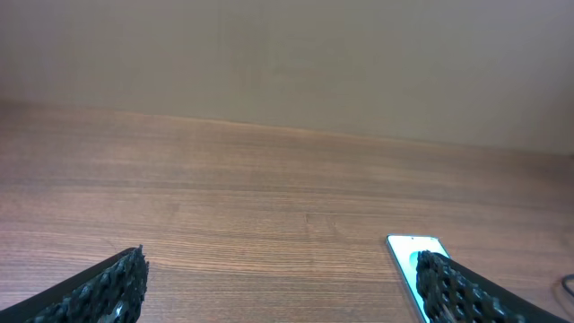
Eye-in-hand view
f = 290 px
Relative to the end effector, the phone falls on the right.
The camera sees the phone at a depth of 13.9 in.
